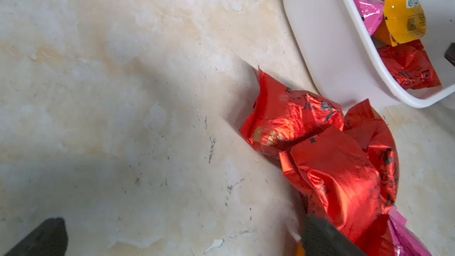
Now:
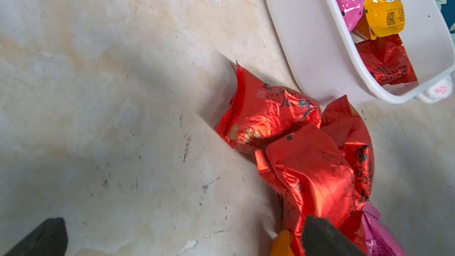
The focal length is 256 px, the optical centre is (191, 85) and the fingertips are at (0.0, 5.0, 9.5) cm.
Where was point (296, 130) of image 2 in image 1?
[319, 132]
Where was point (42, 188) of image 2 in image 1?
[81, 184]
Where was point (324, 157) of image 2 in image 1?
[348, 159]
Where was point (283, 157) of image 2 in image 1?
[307, 159]
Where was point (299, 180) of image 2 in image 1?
[324, 181]
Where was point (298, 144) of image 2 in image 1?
[322, 146]
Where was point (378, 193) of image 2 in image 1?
[404, 199]
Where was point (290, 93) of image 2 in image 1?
[312, 97]
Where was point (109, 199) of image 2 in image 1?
[140, 196]
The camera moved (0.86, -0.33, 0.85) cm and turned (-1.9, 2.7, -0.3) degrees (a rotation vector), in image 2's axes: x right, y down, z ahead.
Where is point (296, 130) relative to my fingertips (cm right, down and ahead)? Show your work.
In image 1: (319, 132)
Lens distortion: small
Without the rotation = (319, 132) rotated by (1.9, -2.7, 0.3) degrees = (303, 123)
Disparity in x = 303 - 296 = 7 px, too small to triangulate
Depth ~ 18.2 cm
Right of the camera ~ 7.5 cm
Down from the camera ~ 3.0 cm
Offset = (right, down, depth) - fingertips = (7.5, 3.0, 18.2) - (0.0, 5.0, 9.5) = (7.5, -2.0, 8.7) cm
Would the fingertips close on that exact spot? no
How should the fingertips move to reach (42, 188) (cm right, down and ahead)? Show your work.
In image 1: (81, 184)
Lens distortion: small
Without the rotation = (81, 184) rotated by (1.9, -2.7, 0.3) degrees = (67, 176)
Disparity in x = 67 - 42 = 25 px
Pixels from centre = 67 - 191 = -124 px
Depth = (focal length * move right - pixels from centre * move ahead) / disparity = (256 * 0.86 - (-124) * 0.85) / 25 = (220.16 - (-105.4)) / 25 = 325.56 / 25 = 13.0 cm
Right of the camera ~ -7.6 cm
Down from the camera ~ 4.9 cm
Offset = (right, down, depth) - fingertips = (-7.6, 4.9, 13.0) - (0.0, 5.0, 9.5) = (-7.6, -0.1, 3.5) cm
Would the fingertips close on that exact spot? no
